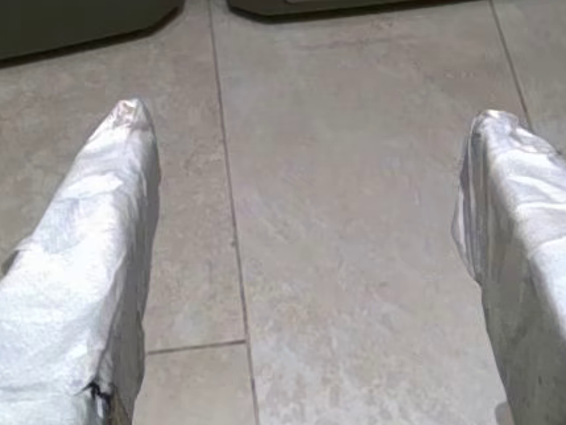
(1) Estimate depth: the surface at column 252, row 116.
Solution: 96.1cm.
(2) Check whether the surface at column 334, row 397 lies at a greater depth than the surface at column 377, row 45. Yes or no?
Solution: No.
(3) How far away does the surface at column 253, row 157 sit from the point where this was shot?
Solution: 93.8cm.
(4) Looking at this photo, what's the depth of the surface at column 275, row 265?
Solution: 88.0cm.
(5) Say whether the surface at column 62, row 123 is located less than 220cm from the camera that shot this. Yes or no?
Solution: Yes.
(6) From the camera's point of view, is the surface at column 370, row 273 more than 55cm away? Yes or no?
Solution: Yes.
